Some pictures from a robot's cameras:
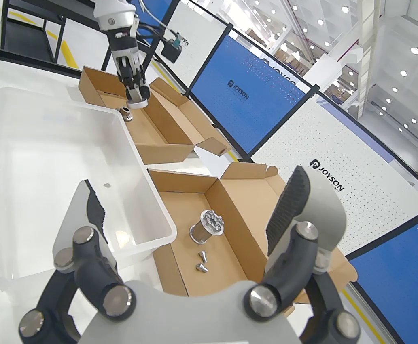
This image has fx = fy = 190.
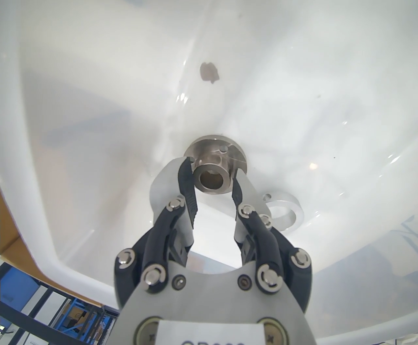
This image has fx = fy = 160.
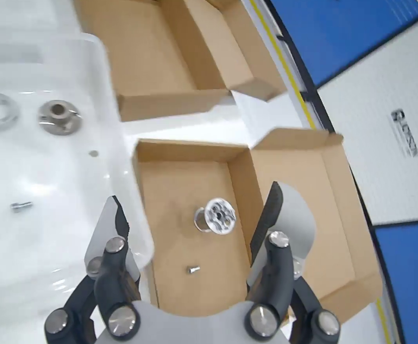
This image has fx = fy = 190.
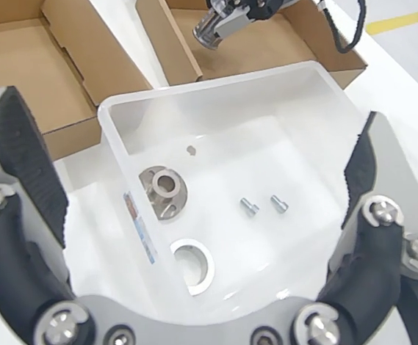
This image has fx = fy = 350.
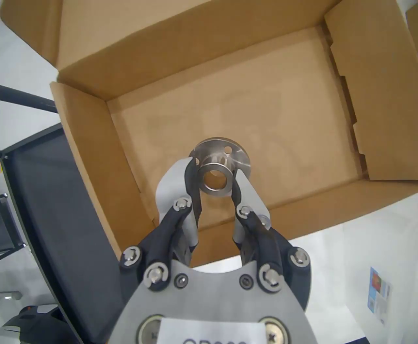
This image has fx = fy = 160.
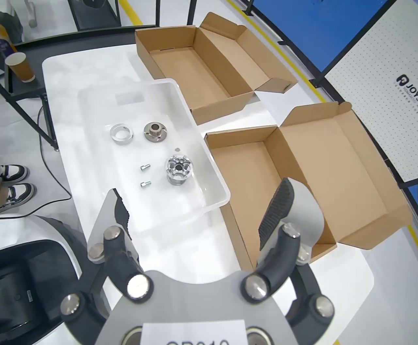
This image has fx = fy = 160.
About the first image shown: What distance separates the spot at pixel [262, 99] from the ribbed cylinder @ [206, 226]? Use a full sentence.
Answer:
A straight line from the spot at pixel [262, 99] to the ribbed cylinder @ [206, 226] would be 2.51 metres long.
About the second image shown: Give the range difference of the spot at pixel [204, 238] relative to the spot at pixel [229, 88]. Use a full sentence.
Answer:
The spot at pixel [204, 238] is more remote from the camera than the spot at pixel [229, 88] by 0.10 metres.
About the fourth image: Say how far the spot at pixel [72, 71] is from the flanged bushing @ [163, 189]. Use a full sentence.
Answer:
Measured in 3D, the distance from the spot at pixel [72, 71] to the flanged bushing @ [163, 189] is 0.19 metres.
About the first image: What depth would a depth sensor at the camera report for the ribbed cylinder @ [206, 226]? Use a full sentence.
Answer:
The ribbed cylinder @ [206, 226] appears at a camera distance of 0.37 metres.
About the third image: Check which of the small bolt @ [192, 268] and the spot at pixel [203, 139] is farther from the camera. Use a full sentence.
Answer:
Of the small bolt @ [192, 268] and the spot at pixel [203, 139], the more remote from the camera is the spot at pixel [203, 139].
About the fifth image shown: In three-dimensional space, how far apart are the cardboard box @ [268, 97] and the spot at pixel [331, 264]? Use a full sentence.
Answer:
Going straight from the cardboard box @ [268, 97] to the spot at pixel [331, 264] covers 0.25 metres.
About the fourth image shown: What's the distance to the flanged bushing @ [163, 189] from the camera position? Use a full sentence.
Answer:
The flanged bushing @ [163, 189] appears at a camera distance of 0.38 metres.
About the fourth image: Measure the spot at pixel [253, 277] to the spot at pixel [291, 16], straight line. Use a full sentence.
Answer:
The direct distance between the spot at pixel [253, 277] and the spot at pixel [291, 16] works out to 0.48 metres.
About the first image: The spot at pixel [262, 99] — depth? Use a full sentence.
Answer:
The picture puts the spot at pixel [262, 99] at a depth of 2.54 metres.
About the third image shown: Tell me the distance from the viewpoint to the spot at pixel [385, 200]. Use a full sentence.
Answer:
The camera's distance to the spot at pixel [385, 200] comes out to 1.52 metres.
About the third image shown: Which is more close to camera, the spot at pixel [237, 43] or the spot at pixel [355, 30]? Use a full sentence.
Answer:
Between the spot at pixel [237, 43] and the spot at pixel [355, 30], the one that comes first in depth is the spot at pixel [237, 43].
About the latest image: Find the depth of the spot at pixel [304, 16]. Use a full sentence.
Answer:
The range from the camera to the spot at pixel [304, 16] is 1.74 metres.
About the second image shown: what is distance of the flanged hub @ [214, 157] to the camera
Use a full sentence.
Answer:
The scene depth at the flanged hub @ [214, 157] is 0.12 metres.
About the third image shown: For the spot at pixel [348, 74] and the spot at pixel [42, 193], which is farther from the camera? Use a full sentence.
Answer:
Measured from the camera, the farther of the spot at pixel [348, 74] and the spot at pixel [42, 193] is the spot at pixel [348, 74].
